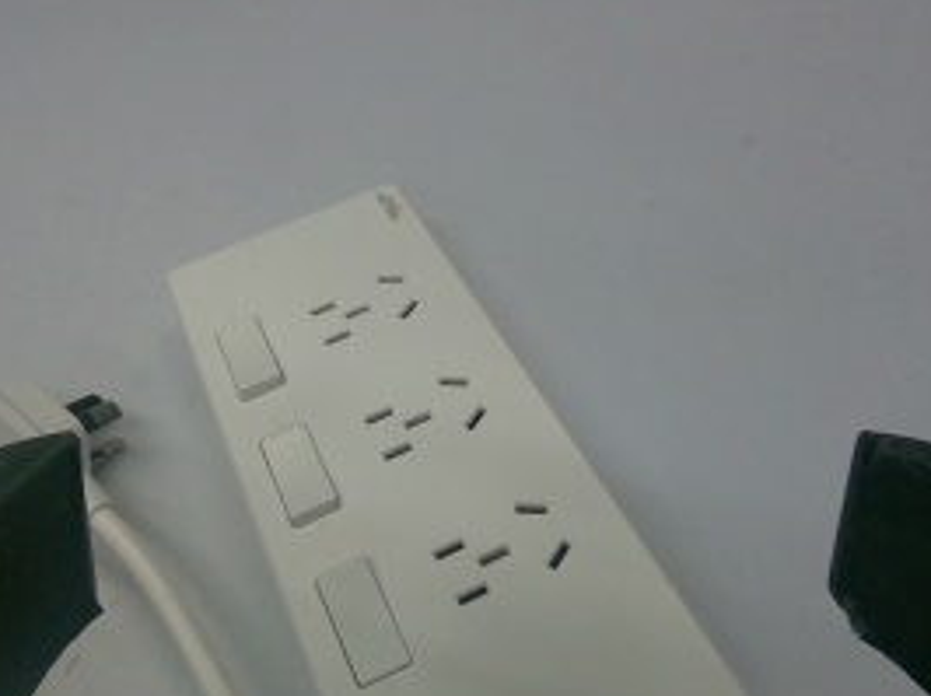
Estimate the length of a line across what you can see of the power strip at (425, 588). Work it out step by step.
Physical size ≈ 8.4 cm
Opposite edges: (312, 665), (593, 475)
Size in the image = √((593 − 312)² + (665 − 475)²) = 339 px
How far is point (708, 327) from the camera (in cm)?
24.5
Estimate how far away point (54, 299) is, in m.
0.287
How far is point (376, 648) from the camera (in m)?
0.176
